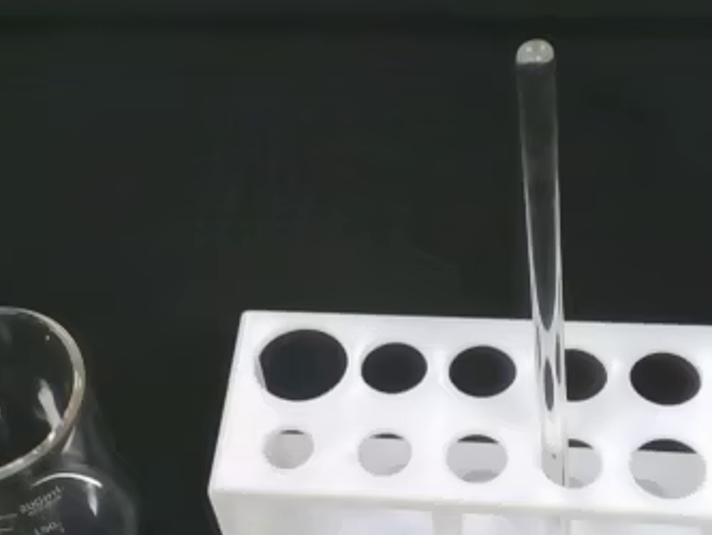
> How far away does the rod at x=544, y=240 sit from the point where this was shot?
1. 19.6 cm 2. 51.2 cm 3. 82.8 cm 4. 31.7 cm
4.
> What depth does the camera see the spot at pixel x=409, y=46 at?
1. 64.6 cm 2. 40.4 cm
1.
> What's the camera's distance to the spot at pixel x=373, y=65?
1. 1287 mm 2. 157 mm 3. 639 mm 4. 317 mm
3.
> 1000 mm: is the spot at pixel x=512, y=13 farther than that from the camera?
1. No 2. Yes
1.
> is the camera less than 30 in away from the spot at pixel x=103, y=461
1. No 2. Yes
2.
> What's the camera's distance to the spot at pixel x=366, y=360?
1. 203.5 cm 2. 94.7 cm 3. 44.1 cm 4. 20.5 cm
3.
